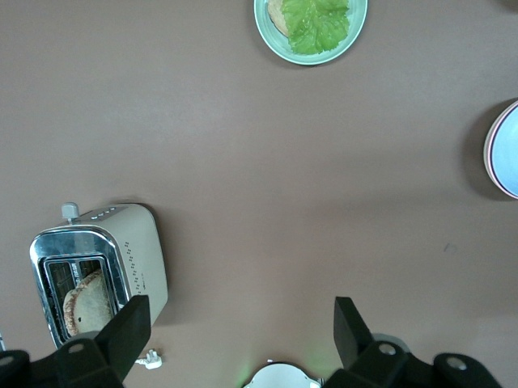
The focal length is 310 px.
> How far left or right of the fingertips is the cream toaster at <110, 244>?
230 millimetres to the left
> Estimate how much forward motion is left before the fingertips draw even with the cream toaster at <110, 244>.
329 millimetres
